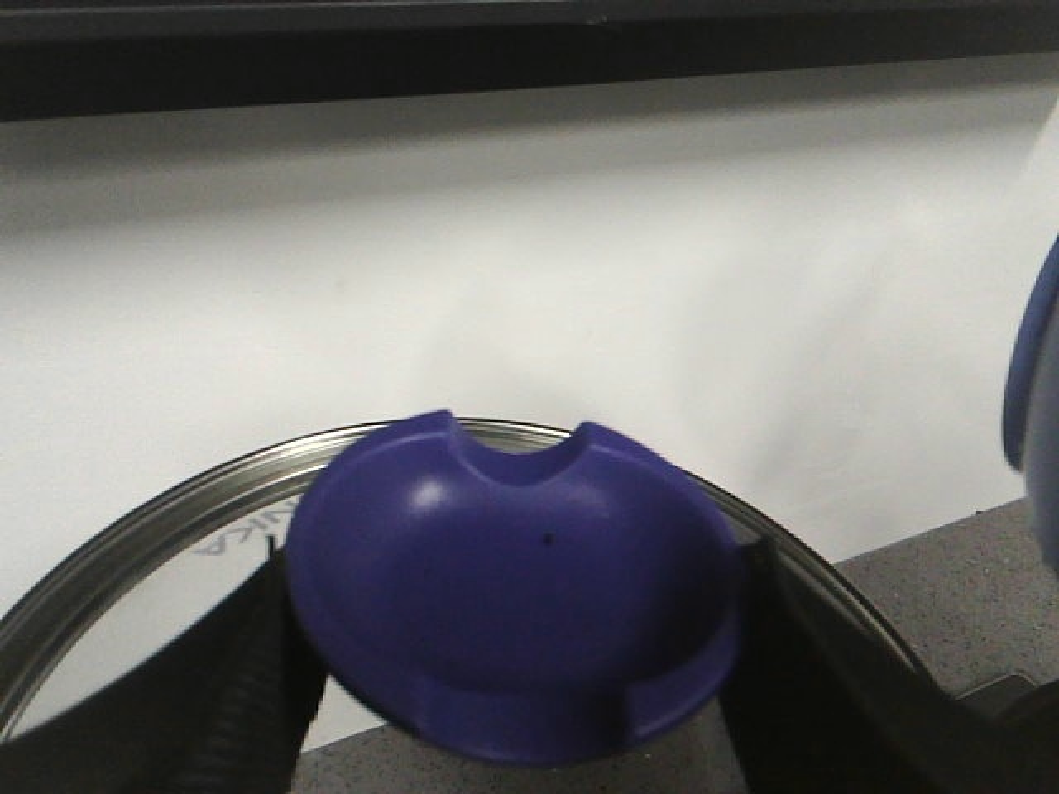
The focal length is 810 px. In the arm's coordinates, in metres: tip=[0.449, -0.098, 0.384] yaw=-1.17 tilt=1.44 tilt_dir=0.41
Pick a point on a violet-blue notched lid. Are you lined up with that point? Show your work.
Violet-blue notched lid: pixel (531, 607)
Going straight down, the gripper lands at: (527, 596)
Offset right in the image: about 0.001 m
Offset up in the image: about -0.005 m
Image right, in the arm's axes = (cos(yaw), sin(yaw)) = (cos(-1.17), sin(-1.17)) = (0.390, -0.921)
Image up, in the arm's axes = (-sin(yaw), cos(yaw)) = (0.921, 0.390)
Move = offset right * image right + offset up * image up = 0.001 * (0.390, -0.921) + (-0.005) * (0.921, 0.390) = (-0.004, -0.003) m
Goal = tip + move = (0.449, -0.098) + (-0.004, -0.003) = (0.445, -0.101) m
Distance to move = sqrt((-0.004)^2 + (-0.003)^2) = 0.005 m
Lined up (within 0.02 m)? 0.005 < 0.02, so yes
